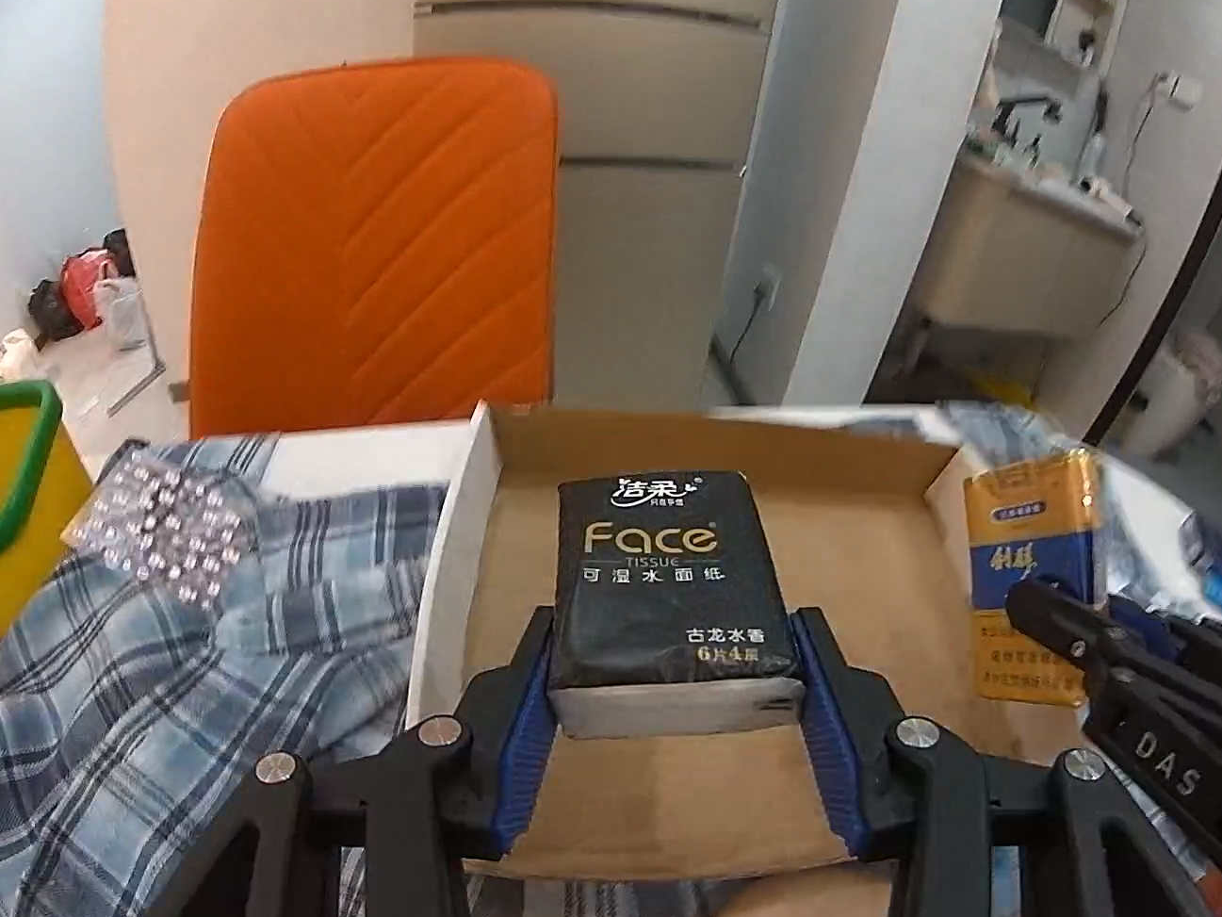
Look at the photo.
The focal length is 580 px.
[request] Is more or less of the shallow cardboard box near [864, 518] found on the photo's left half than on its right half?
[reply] Less.
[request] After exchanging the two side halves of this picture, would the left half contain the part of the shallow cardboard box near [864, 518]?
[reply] Yes.
